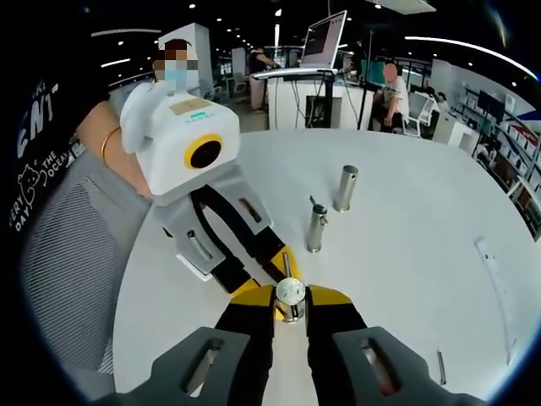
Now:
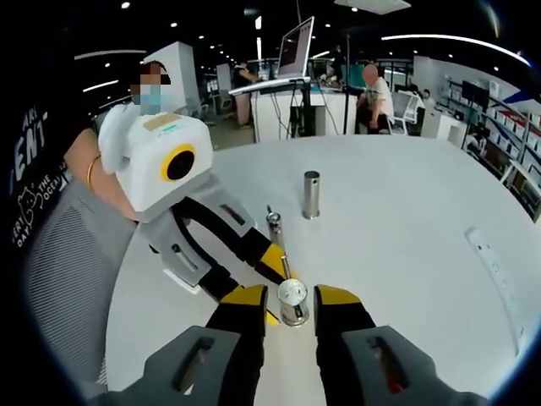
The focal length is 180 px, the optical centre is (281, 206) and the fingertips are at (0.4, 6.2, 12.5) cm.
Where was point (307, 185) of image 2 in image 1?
[343, 179]
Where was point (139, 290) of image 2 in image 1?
[150, 276]
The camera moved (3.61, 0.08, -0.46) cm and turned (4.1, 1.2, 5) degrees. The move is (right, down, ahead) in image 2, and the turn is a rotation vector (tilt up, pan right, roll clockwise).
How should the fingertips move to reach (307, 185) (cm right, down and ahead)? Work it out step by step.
Same point in image 1: (343, 179)
Lens distortion: too large to triangulate
Depth by eye ≈ 21.7 cm
Right of the camera = (x - centre x) * depth / focal length = (307 - 281) * 21.7 / 180 = 3.1 cm
Down from the camera = (y - centre y) * depth / focal length = (185 - 206) * 21.7 / 180 = -2.5 cm
From the fingertips = (right, down, depth) - fingertips = (3.1, -2.5, 21.7) - (0.4, 6.2, 12.5) = (2.7, -8.7, 9.2) cm
Is that point where the fingertips would close? no
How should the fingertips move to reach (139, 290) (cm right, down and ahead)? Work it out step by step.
Same point in image 1: (150, 276)
Lens distortion: too large to triangulate
Depth by eye ≈ 16.2 cm
Right of the camera ≈ -18.9 cm
Down from the camera ≈ 11.2 cm
From the fingertips = (right, down, depth) - fingertips = (-18.9, 11.2, 16.2) - (0.4, 6.2, 12.5) = (-19.3, 5.0, 3.7) cm
Is that point where the fingertips would close? no
